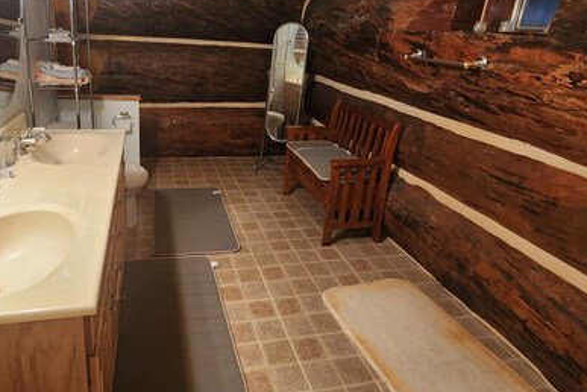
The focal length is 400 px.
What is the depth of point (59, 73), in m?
2.381
